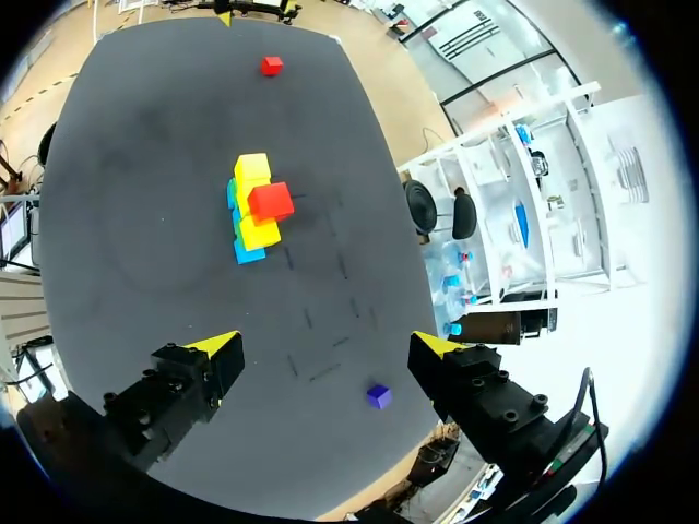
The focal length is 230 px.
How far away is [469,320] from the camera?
148.8 cm

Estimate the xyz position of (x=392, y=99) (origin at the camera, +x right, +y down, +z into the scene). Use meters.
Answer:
(0.560, -1.504, 1.832)

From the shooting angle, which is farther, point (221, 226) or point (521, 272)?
point (521, 272)

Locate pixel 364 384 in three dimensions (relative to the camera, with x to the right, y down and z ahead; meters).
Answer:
(0.051, 0.226, 0.352)

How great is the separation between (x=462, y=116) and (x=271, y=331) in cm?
353.7

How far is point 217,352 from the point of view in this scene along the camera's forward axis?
80mm

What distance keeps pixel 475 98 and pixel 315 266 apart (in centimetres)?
347.3

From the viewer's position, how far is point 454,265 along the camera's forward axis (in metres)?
1.209

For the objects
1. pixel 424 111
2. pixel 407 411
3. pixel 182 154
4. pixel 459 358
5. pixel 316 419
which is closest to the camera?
pixel 459 358

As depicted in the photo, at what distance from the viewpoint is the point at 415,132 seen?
1930mm

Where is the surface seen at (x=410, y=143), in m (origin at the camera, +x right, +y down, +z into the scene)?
(0.675, -0.998, 1.833)

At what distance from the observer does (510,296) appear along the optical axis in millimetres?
1282

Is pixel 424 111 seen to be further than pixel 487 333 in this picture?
Yes

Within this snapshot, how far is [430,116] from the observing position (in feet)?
7.281

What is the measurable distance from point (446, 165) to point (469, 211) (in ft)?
1.668

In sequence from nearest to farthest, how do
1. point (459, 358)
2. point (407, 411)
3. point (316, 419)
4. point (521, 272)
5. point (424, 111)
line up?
point (459, 358)
point (316, 419)
point (407, 411)
point (521, 272)
point (424, 111)

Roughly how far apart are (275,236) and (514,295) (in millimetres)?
1767

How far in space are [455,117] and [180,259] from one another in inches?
140.66

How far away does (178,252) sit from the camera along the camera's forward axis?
0.234 meters

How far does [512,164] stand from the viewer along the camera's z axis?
1162 mm

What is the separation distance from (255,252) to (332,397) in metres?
0.254

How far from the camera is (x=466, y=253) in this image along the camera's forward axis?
1.268 metres

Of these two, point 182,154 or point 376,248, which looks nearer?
point 182,154
